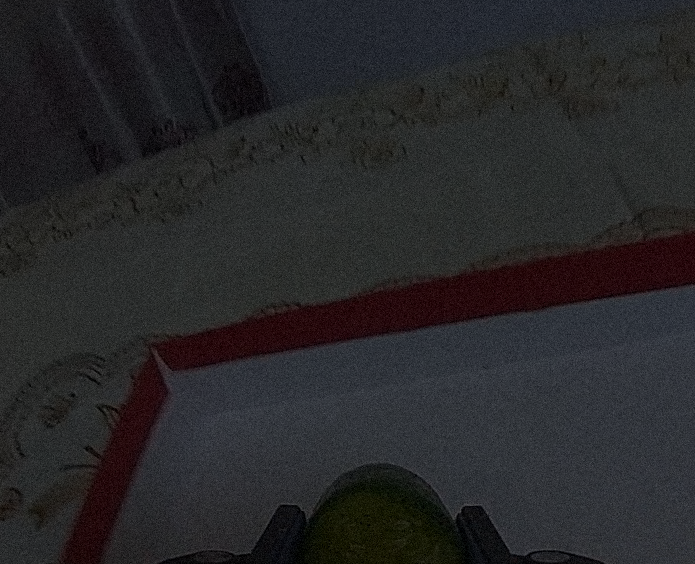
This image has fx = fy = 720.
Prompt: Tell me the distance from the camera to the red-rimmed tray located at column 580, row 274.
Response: about 21.4 centimetres

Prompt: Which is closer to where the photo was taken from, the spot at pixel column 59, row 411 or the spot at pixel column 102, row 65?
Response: the spot at pixel column 59, row 411

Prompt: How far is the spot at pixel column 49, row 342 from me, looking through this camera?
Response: about 34.5 centimetres

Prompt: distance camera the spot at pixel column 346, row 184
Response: about 37.3 centimetres

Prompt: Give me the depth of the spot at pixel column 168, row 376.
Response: about 24.7 centimetres

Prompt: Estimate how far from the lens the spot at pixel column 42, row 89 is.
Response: about 90.0 centimetres

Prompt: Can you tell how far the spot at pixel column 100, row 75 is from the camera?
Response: about 102.8 centimetres

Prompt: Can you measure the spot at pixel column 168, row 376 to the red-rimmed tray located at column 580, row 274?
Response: about 14.3 centimetres

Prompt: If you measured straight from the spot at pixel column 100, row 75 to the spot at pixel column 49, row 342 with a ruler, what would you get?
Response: about 79.9 centimetres

